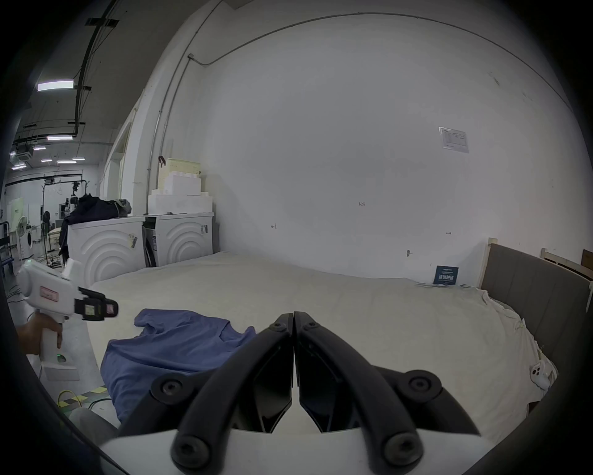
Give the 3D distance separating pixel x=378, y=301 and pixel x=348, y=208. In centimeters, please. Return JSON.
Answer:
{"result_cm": 62.2}
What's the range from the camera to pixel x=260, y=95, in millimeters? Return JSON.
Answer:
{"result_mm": 1261}
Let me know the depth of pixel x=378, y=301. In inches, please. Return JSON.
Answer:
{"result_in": 28.4}
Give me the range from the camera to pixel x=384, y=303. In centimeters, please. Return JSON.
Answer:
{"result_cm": 69.0}
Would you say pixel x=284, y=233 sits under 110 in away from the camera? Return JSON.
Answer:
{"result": true}
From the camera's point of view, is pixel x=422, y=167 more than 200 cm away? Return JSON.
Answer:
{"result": false}
